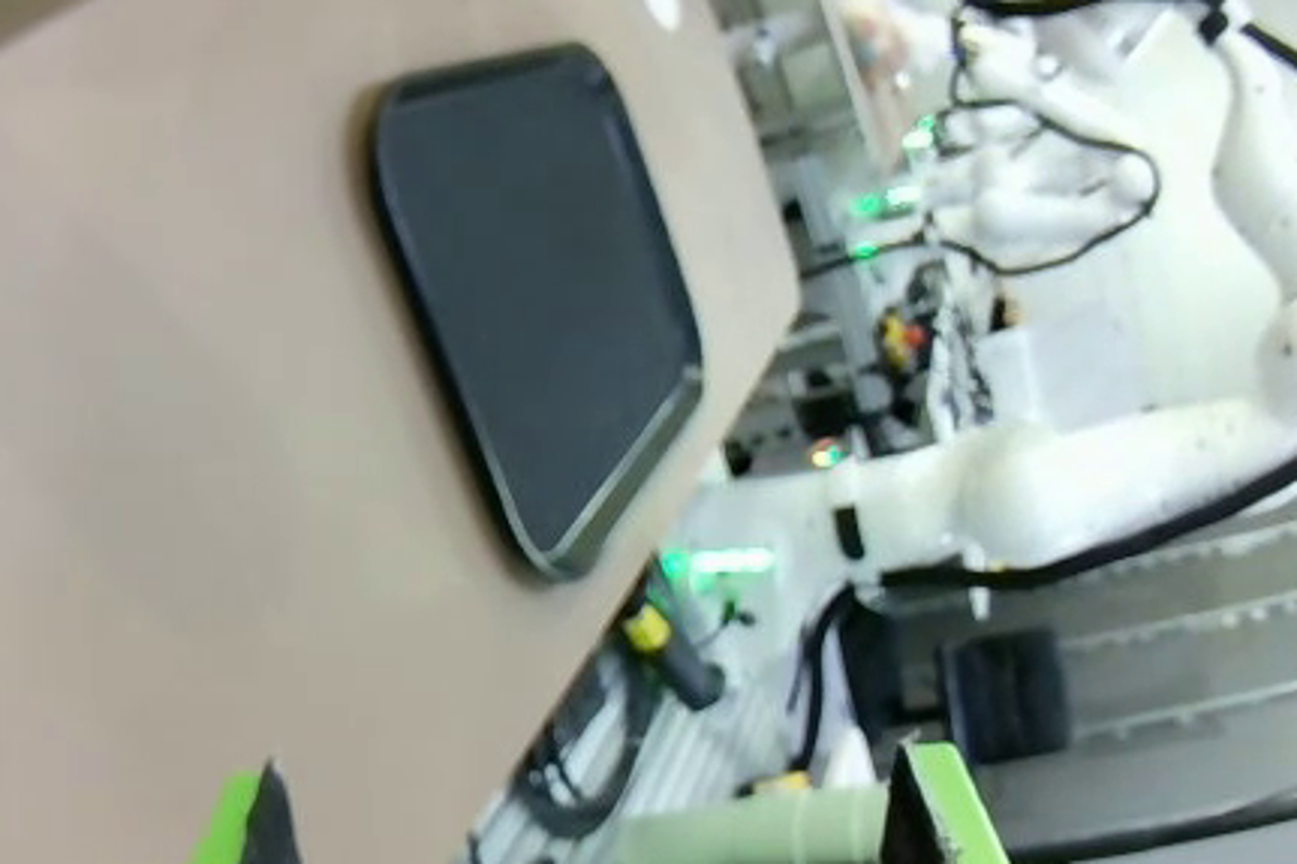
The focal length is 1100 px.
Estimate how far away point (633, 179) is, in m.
0.760
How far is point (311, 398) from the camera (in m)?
0.421
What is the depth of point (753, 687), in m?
1.187
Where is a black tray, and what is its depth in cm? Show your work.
Location: (522, 224)
Edge pixels: (468, 66), (624, 506)
Size in pixels = sqrt((624 - 468)**2 + (506 - 66)**2) = 467 px
Actual size ~ 26.2 cm
Distance from the camera = focal length * actual size / size in pixels = 1100 * 26.2 / 467 = 61.7 cm
